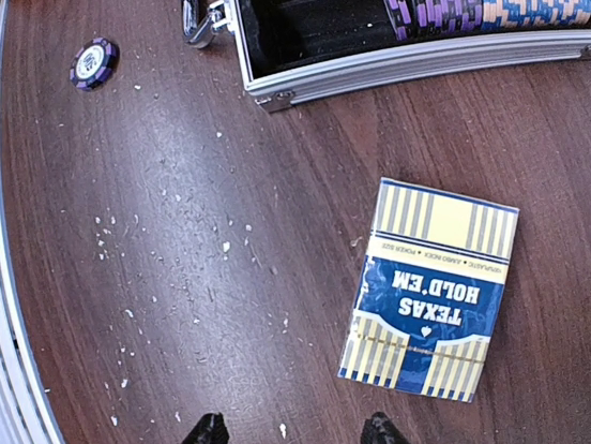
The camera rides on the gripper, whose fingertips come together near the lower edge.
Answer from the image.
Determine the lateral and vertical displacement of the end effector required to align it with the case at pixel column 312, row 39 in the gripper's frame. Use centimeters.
Right: 1.1 cm, up: 11.3 cm
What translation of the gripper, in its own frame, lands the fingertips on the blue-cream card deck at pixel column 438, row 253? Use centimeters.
Right: 6.2 cm, up: 2.2 cm, forward: 6.8 cm
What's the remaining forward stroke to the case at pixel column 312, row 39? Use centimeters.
About 14.2 cm
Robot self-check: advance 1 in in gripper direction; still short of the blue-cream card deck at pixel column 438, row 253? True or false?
True
